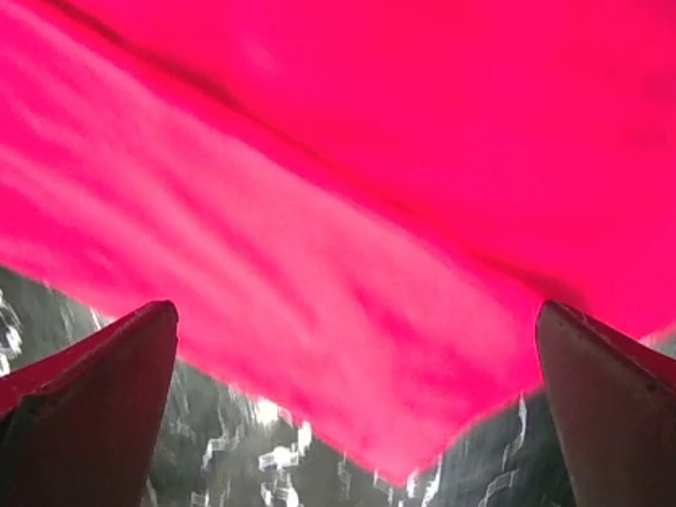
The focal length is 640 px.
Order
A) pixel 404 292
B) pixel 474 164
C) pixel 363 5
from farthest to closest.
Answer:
pixel 404 292 → pixel 474 164 → pixel 363 5

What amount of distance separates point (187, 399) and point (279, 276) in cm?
9.6

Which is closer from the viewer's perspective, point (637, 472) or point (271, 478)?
point (637, 472)

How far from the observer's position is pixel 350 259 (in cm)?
22.1

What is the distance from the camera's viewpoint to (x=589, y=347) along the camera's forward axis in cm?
11.6

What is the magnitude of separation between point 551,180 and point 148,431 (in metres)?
0.132

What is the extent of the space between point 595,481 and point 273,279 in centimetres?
14.2

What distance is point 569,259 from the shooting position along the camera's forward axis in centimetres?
20.7

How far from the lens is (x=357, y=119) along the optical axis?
0.187 meters

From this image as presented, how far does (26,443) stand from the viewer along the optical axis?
0.280ft

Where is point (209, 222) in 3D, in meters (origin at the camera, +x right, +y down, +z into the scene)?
(-0.044, -0.011, 0.222)

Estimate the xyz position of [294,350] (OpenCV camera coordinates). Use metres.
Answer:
(-0.017, 0.039, 0.256)

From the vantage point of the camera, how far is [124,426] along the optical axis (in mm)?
120

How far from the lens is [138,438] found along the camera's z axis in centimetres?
12.6

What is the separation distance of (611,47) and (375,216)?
0.284ft

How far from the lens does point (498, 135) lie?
7.18 inches

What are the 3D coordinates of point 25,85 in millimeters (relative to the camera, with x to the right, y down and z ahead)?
(-96, -52, 195)

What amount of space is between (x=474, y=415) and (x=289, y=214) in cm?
12.0

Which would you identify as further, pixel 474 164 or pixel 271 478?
pixel 271 478

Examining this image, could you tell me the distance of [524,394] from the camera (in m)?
0.253

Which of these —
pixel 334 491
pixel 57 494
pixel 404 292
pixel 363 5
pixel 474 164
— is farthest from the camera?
pixel 334 491

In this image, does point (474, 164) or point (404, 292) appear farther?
point (404, 292)

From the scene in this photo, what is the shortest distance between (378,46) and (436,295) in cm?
9.3
